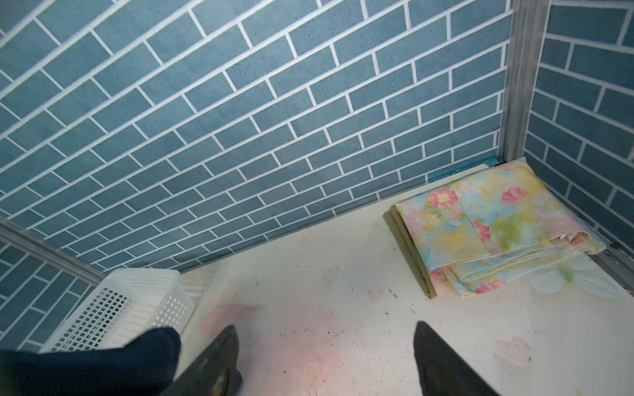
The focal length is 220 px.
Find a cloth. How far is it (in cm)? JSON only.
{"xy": [489, 227], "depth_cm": 37.2}
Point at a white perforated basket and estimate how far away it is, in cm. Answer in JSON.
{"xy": [139, 300], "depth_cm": 68.5}
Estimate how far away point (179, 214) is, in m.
0.597
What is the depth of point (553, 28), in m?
0.347
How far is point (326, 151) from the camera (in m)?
0.507
